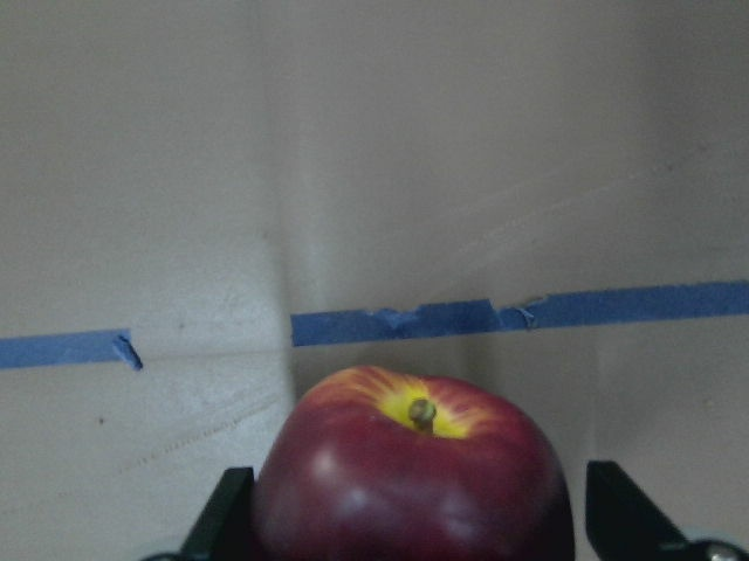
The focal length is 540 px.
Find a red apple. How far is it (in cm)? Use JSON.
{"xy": [391, 464], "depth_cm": 11.8}
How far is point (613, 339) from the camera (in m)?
0.16
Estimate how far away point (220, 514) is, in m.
0.12
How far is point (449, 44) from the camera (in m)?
0.15
